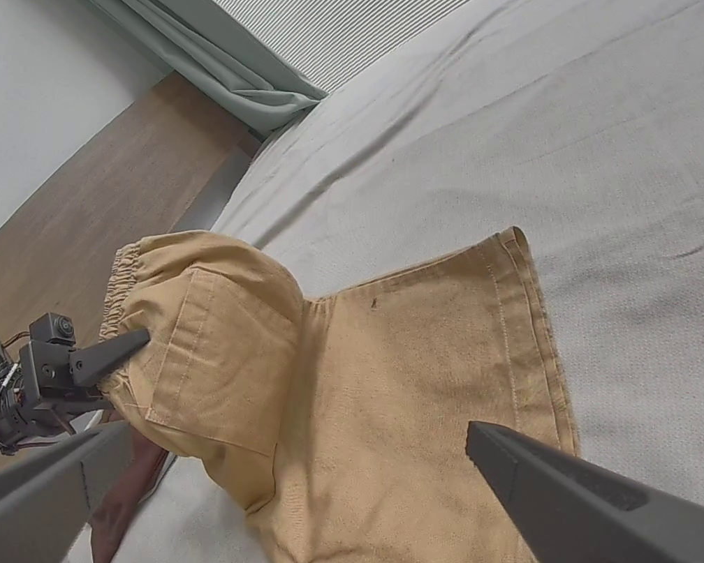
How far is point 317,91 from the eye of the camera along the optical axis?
1179 millimetres

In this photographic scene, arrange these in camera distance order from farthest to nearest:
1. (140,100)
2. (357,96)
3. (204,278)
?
(140,100)
(357,96)
(204,278)

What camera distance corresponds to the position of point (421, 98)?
586mm

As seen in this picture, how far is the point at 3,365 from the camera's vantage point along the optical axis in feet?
0.782

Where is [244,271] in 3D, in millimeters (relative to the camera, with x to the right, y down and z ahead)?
(-88, -8, 289)

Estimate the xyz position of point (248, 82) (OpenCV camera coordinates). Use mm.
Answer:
(-359, -713, 1140)

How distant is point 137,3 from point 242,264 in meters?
1.291

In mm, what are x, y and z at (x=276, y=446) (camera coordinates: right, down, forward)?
(-62, 144, 296)

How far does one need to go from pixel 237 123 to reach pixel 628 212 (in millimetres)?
1406

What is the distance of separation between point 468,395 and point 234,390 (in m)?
0.165

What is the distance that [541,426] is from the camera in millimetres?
186

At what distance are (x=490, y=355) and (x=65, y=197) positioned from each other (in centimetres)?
110.8

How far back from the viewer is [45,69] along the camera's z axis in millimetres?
806

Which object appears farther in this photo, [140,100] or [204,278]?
[140,100]

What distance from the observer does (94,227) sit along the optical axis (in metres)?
0.861

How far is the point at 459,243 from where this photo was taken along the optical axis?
33.1 cm

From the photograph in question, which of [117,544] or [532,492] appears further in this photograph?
[117,544]

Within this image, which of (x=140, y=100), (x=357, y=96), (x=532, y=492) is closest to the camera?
(x=532, y=492)

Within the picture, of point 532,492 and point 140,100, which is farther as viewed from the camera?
point 140,100

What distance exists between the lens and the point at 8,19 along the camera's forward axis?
0.701 metres

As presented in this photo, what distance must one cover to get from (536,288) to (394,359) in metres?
0.118

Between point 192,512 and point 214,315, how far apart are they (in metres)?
0.250

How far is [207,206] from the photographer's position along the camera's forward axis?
1.160 meters
